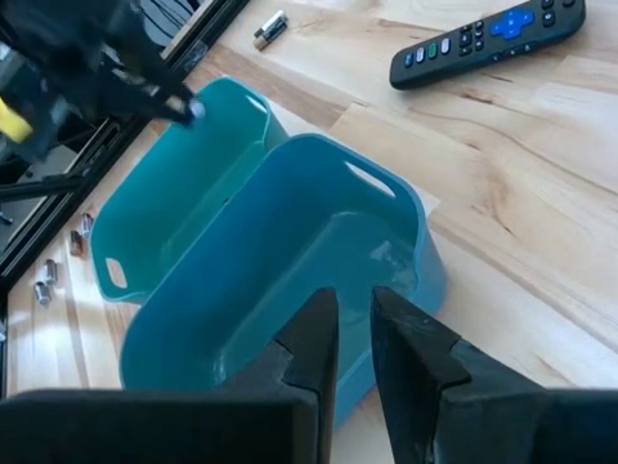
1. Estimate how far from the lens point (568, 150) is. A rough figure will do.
10 inches
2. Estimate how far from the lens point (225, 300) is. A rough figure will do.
13 inches
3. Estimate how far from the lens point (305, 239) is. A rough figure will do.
13 inches
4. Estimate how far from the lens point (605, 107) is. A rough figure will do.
10 inches
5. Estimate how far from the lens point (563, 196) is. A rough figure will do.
9 inches
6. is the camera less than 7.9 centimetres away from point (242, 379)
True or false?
true
